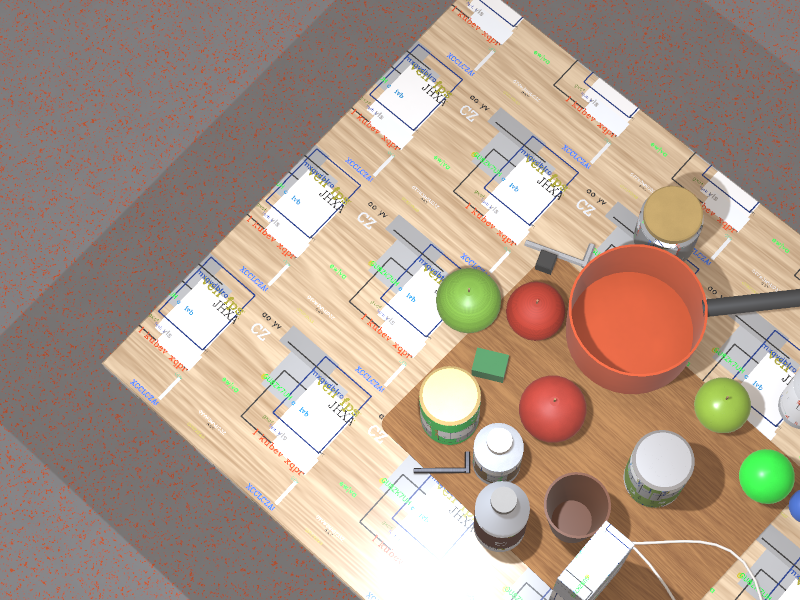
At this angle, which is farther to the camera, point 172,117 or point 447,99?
point 172,117

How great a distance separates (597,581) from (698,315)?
0.408 meters

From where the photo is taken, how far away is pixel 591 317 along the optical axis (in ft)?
7.334

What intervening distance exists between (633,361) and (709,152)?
86.9 cm

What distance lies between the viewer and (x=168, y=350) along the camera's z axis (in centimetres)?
224.2

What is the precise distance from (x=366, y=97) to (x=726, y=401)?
2.065 feet

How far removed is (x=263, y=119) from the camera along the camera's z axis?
9.923 ft

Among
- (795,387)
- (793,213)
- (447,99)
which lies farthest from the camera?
(793,213)

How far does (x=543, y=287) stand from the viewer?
2188mm

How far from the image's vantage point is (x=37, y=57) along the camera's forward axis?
3071 millimetres

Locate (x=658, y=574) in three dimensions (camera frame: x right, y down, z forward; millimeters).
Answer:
(316, 335, 2135)

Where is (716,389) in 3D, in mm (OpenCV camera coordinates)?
(388, 110, 2144)

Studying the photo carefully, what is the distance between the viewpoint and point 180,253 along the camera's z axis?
9.689 ft

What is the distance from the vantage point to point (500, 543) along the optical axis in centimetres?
209.2

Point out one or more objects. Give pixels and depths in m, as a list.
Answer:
- pot (646, 317): 2.233 m
- ball (766, 476): 2.105 m

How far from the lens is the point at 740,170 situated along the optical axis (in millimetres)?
2974

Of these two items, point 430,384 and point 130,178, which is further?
point 130,178

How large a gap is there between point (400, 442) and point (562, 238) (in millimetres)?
343
